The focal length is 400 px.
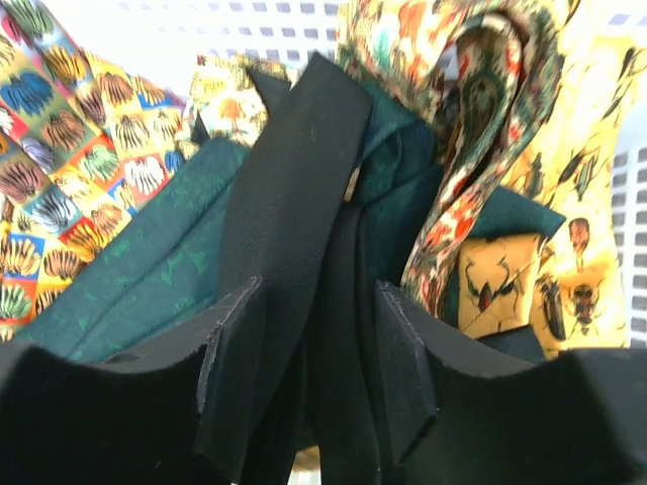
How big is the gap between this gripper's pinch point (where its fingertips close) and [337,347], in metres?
0.026

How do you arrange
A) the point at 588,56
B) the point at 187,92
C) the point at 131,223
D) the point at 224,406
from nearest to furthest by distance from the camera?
the point at 224,406 → the point at 588,56 → the point at 131,223 → the point at 187,92

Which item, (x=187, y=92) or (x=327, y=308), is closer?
(x=327, y=308)

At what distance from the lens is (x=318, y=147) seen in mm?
159

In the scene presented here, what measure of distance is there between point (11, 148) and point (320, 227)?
0.486 feet

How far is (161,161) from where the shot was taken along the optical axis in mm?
204

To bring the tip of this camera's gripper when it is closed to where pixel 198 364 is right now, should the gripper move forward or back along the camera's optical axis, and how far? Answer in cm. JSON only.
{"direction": "back", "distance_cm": 7.5}

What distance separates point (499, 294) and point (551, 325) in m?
0.027

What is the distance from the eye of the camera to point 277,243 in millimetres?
151

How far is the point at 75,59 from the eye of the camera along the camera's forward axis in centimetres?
18.7

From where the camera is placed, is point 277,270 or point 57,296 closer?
point 277,270

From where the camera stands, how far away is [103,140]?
0.200m

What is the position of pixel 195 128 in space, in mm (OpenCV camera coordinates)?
(-70, -61, 213)

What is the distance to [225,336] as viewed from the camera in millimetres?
93

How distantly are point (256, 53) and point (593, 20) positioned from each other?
5.48 inches

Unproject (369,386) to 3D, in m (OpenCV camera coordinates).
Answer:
(0.017, 0.056, 0.152)

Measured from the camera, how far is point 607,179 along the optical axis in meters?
0.181

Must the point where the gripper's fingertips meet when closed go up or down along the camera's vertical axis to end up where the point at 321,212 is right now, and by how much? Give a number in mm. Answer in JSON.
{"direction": "up", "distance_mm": 29}

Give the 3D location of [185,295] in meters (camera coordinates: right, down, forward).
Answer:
(-0.062, 0.024, 0.177)

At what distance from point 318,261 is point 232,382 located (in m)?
0.062

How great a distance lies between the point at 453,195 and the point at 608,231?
0.099 meters

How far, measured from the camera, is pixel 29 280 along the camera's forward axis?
191 mm

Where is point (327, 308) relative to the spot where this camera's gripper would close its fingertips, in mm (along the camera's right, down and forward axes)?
(4, 9, 10)

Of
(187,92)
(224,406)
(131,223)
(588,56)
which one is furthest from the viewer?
(187,92)

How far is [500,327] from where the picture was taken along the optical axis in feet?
0.556

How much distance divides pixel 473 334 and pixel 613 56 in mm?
124
